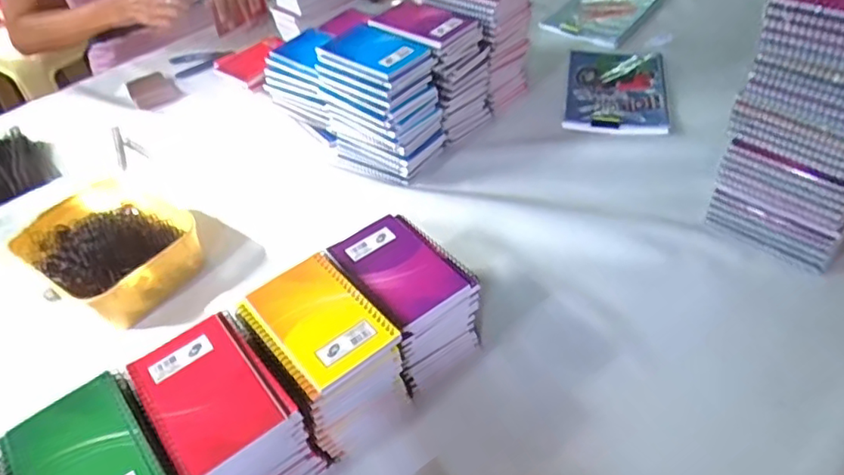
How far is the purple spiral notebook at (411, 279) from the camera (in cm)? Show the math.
Endpoints: (359, 230), (441, 311)
Actual size ≈ 11.2 cm
Size in the image = √((441 - 359)² + (311 - 230)²) = 115 px
Focal length ≈ 590 px
Depth = focal length · actual size / size in the image = 590 · 11.2 / 115 = 57.5 cm
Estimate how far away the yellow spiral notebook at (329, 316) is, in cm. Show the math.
Endpoints: (308, 258), (397, 364)
Actual size ≈ 12.1 cm
Size in the image = √((397 - 308)² + (364 - 258)²) = 138 px
Depth = focal length · actual size / size in the image = 590 · 12.1 / 138 = 51.7 cm
